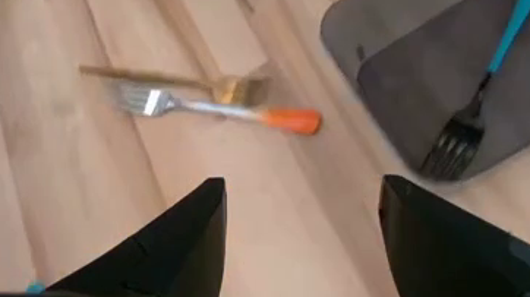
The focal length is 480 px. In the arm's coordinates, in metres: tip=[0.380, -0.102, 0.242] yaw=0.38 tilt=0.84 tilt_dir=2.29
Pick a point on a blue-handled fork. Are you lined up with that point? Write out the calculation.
Blue-handled fork: pixel (451, 154)
Where the gripper would land if lowered vertically: (405, 277)
Gap right in the picture ≈ 0.041 m
Gap up in the picture ≈ 0.078 m
Picture right, in the arm's axes = (cos(yaw), sin(yaw)) = (cos(0.38), sin(0.38)) = (0.929, 0.371)
Picture up, in the arm's axes = (-sin(yaw), cos(yaw)) = (-0.371, 0.929)
Move = gap right · picture right + gap up · picture up = 0.041 · (0.929, 0.371) + 0.078 · (-0.371, 0.929) = (0.009, 0.088) m
Target = tip + move = (0.380, -0.102) + (0.009, 0.088) = (0.389, -0.014) m
Distance to move = √(0.009² + 0.088²) = 0.088 m
Lined up (within 0.02 m)? 0.088 ≥ 0.02, so no
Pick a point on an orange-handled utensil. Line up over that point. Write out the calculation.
Orange-handled utensil: pixel (148, 101)
Where the gripper would land if lowered vertically: (405, 277)
Gap right in the picture ≈ -0.207 m
Gap up in the picture ≈ 0.157 m
Picture right, in the arm's axes = (cos(yaw), sin(yaw)) = (cos(0.38), sin(0.38)) = (0.929, 0.371)
Picture up, in the arm's axes = (-sin(yaw), cos(yaw)) = (-0.371, 0.929)
Move = gap right · picture right + gap up · picture up = -0.207 · (0.929, 0.371) + 0.157 · (-0.371, 0.929) = (-0.251, 0.069) m
Target = tip + move = (0.380, -0.102) + (-0.251, 0.069) = (0.129, -0.033) m
Distance to move = √((-0.251)² + 0.069²) = 0.260 m
Lined up before the move (within 0.02 m)? 0.260 ≥ 0.02, so no
